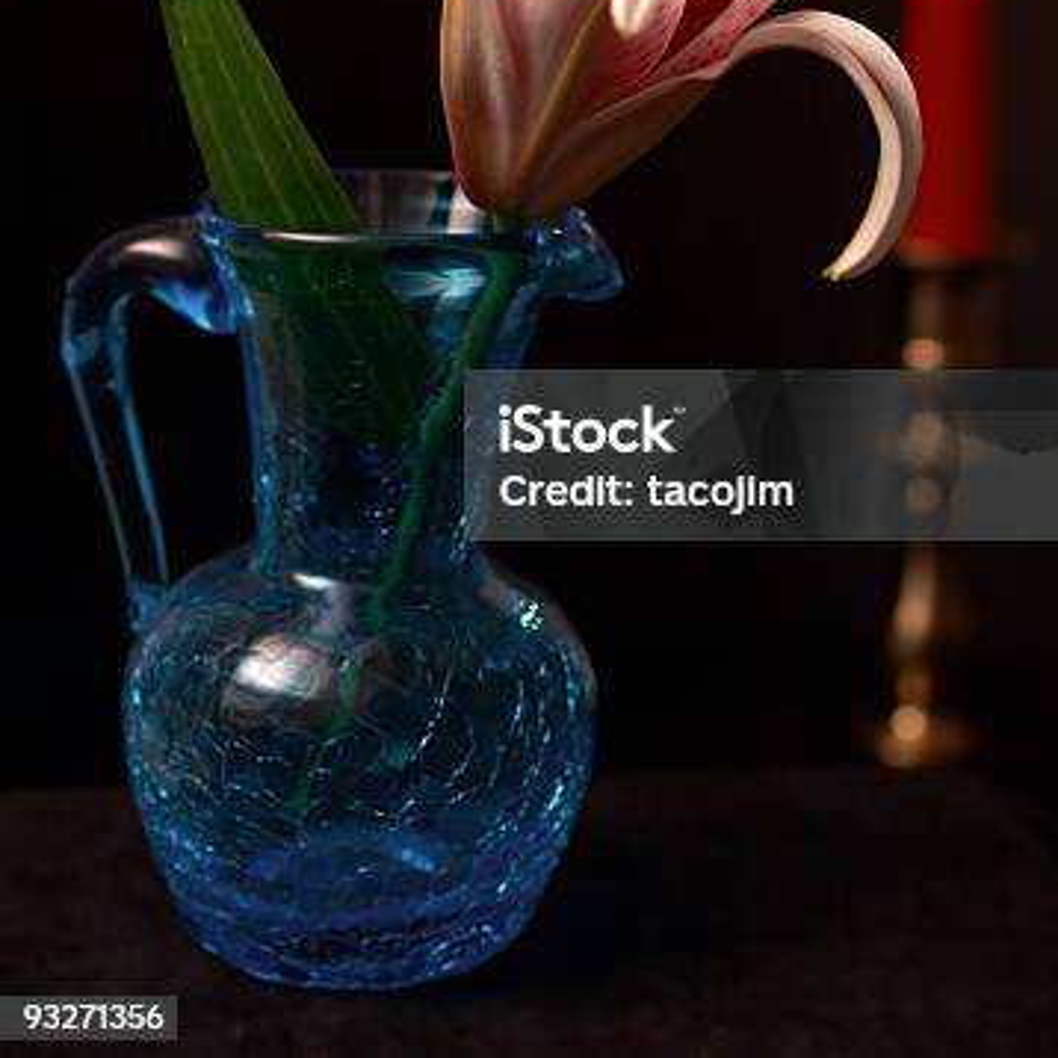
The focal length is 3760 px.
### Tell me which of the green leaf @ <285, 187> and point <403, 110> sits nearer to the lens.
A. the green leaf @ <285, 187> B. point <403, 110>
A

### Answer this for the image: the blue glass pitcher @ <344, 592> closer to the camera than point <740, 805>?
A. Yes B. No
A

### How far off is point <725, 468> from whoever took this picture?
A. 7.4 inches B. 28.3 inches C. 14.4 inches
B

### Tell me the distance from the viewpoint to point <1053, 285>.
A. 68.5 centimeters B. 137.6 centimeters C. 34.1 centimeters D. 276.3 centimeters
B

